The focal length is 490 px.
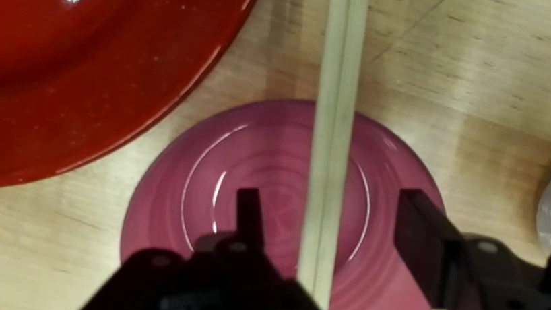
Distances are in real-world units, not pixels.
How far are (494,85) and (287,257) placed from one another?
11.7 cm

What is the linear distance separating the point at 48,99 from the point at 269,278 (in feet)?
0.405

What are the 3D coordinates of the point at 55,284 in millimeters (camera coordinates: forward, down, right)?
(230, 62, -106)

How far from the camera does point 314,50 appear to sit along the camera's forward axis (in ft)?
0.680

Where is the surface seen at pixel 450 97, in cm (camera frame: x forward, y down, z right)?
(21.7, -2.4, 7.4)

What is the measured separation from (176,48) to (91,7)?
0.131 ft

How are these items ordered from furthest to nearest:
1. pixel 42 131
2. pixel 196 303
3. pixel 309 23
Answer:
pixel 309 23, pixel 42 131, pixel 196 303

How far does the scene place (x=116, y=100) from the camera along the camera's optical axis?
0.590ft

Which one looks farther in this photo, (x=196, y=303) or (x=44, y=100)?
(x=44, y=100)

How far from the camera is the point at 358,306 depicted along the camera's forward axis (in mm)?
218

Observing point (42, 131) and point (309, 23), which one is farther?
point (309, 23)

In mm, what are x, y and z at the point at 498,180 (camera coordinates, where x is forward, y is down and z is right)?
(230, 12, 100)

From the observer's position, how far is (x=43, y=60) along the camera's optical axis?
188 millimetres

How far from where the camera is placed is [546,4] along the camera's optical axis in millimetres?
208

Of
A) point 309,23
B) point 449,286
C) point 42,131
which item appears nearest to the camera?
point 449,286

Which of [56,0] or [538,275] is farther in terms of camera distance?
[56,0]

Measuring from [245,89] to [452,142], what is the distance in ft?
0.309

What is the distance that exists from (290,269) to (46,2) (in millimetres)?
154

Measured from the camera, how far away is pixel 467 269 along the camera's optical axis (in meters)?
0.119

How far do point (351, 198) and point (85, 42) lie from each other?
0.127 meters

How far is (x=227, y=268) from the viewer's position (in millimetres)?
114

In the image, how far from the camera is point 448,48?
0.211 m

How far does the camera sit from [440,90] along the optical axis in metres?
0.216
